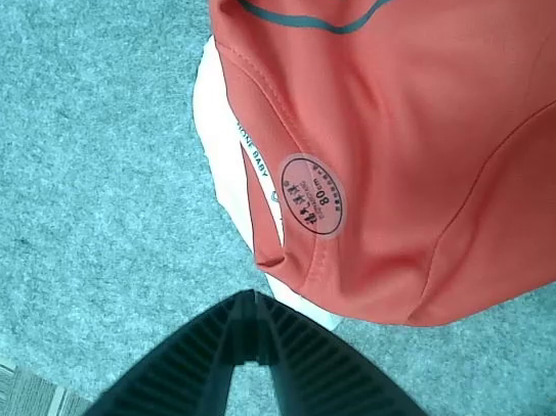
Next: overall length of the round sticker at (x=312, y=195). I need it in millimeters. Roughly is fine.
33 millimetres
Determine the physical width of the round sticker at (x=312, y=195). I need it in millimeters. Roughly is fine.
22 millimetres
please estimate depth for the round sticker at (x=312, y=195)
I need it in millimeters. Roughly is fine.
187 millimetres
